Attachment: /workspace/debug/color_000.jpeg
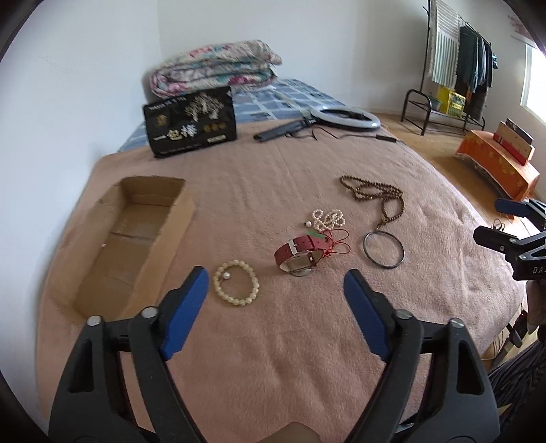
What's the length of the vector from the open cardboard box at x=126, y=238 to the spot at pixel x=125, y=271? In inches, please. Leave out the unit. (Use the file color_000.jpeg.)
2.6

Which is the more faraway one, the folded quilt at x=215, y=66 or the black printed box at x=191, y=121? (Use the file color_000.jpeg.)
folded quilt

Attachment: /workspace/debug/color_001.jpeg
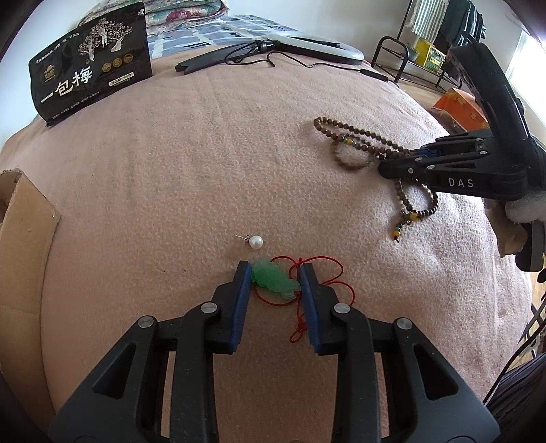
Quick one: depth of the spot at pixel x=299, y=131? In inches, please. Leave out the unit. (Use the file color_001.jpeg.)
7.7

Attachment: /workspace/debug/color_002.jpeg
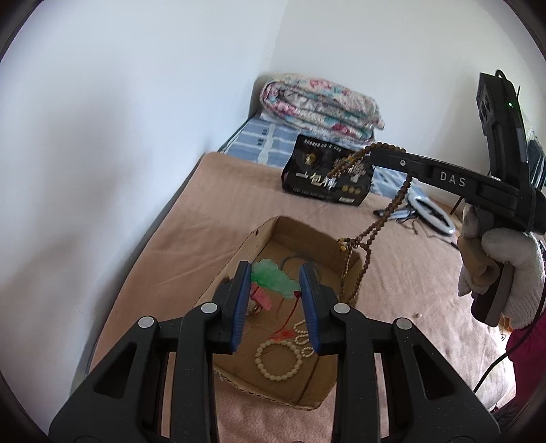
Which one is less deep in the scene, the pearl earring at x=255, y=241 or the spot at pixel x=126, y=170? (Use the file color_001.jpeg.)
pearl earring at x=255, y=241

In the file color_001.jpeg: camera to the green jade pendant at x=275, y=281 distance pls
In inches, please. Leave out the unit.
4.7

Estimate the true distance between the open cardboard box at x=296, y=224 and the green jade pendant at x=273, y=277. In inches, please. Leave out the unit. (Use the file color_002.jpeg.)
9.5

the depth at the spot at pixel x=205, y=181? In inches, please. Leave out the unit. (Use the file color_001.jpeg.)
6.0

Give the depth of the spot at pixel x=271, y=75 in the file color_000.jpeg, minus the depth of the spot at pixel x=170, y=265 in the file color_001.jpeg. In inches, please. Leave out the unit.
35.3

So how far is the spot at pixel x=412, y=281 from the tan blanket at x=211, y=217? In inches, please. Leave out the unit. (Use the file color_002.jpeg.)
18.0

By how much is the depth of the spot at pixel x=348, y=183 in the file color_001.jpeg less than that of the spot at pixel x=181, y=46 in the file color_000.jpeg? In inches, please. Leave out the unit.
34.1

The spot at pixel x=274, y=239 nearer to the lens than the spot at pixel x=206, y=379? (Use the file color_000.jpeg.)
nope

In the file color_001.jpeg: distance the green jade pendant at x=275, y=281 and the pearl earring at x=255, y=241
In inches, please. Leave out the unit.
1.1

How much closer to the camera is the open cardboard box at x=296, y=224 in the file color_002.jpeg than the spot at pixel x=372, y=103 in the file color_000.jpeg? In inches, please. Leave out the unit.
52.9

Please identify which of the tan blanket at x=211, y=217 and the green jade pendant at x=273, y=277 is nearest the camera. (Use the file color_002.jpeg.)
green jade pendant

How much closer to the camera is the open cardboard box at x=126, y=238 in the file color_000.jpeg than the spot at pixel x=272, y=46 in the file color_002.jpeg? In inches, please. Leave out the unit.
31.0

